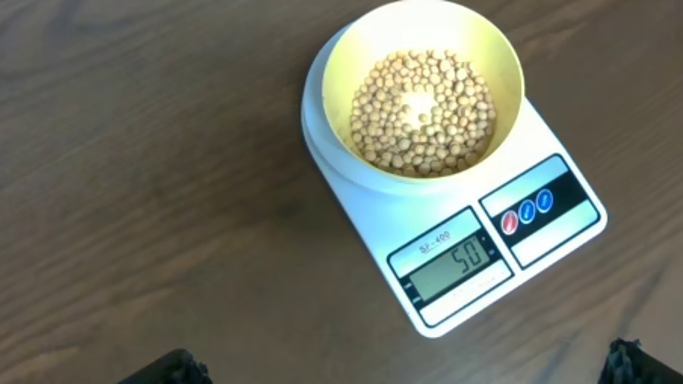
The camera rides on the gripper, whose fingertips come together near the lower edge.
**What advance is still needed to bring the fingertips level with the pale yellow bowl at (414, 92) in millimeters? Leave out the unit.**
254

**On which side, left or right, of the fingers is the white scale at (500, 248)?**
right

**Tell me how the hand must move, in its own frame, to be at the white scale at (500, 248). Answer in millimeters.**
right: 64 / down: 97 / forward: 210

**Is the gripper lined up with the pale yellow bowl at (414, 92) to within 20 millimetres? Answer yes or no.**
Yes.

